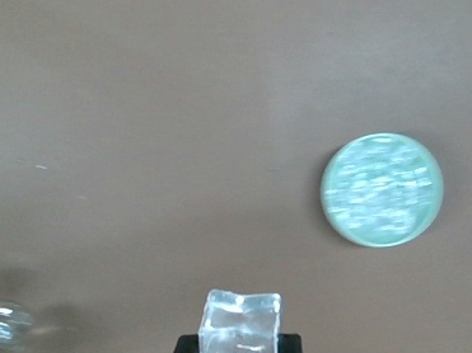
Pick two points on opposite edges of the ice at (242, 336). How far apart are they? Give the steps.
Real size ≈ 2.5 cm
Opposite edges: (198, 334), (277, 339)
Size in the image = √((277 − 198)² + (339 − 334)²) = 79 px
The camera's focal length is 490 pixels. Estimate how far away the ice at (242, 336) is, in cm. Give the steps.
Distance = focal length × real size / size in the image = 490 × 2.5 / 79 = 15.5 cm
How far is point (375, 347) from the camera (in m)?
0.650
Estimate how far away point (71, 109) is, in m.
0.638
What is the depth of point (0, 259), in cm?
66.0
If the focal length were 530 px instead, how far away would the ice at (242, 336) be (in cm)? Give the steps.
Distance = focal length × real size / size in the image = 530 × 2.5 / 79 = 16.8 cm
